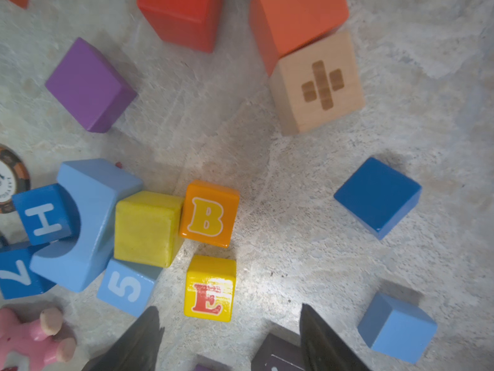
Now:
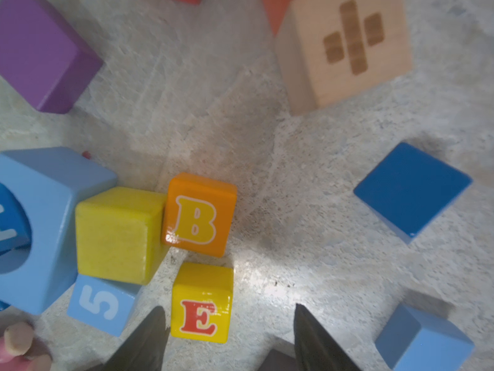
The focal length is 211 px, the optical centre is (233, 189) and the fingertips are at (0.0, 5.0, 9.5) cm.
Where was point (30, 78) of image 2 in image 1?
[84, 107]
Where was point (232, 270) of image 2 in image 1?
[235, 261]
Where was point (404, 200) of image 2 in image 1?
[372, 203]
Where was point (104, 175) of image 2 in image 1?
[134, 181]
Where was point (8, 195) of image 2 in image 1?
[60, 196]
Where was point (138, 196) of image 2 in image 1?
[162, 198]
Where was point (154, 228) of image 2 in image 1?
[175, 222]
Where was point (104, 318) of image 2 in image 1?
[128, 300]
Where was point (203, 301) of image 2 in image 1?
[212, 285]
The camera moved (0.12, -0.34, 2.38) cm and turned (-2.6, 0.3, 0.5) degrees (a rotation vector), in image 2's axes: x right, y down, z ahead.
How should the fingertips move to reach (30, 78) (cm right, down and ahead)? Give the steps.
Same point in image 1: (84, 107)
Lens distortion: small
Without the rotation = (84, 107) rotated by (2.6, -0.3, -0.5) degrees = (79, 97)
Disparity in x = 79 - 30 = 49 px
Pixels from centre = 79 - 233 = -154 px
Depth = (focal length × move right - pixels from centre × move ahead) / disparity = (211 × 0.12 - (-154) × 2.38) / 49 = (25.32 - (-366.52)) / 49 = 391.84 / 49 = 8.0 cm
Right of the camera ≈ -7.7 cm
Down from the camera ≈ -4.0 cm
From the fingertips = (right, down, depth) - fingertips = (-7.7, -4.0, 8.0) - (0.0, 5.0, 9.5) = (-7.7, -9.0, -1.5) cm
Between the fingers? no
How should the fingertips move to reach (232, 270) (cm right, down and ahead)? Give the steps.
Same point in image 1: (235, 261)
Lens distortion: small
Without the rotation = (235, 261) rotated by (2.6, -0.3, -0.5) degrees = (234, 250)
Disparity in y = 250 - 270 = -20 px
Pixels from centre = 250 - 189 = 61 px
Depth = (focal length × move down - pixels from centre × move ahead) / disparity = (211 × (-0.34) - 61 × 2.38) / (-20) = (-71.74 - 145.18) / (-20) = -216.92 / (-20) = 10.8 cm
Right of the camera ≈ 0.0 cm
Down from the camera ≈ 3.8 cm
From the fingertips = (right, down, depth) - fingertips = (0.0, 3.8, 10.8) - (0.0, 5.0, 9.5) = (0.0, -1.2, 1.3) cm
Between the fingers? no
